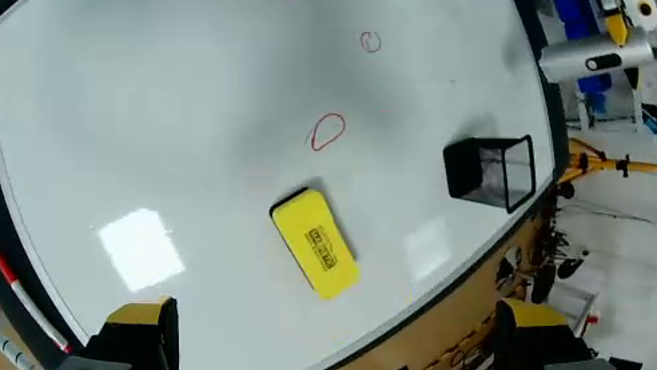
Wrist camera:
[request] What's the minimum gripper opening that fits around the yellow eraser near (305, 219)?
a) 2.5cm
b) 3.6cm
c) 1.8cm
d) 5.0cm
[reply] d) 5.0cm
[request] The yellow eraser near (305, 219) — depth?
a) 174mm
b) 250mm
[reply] b) 250mm
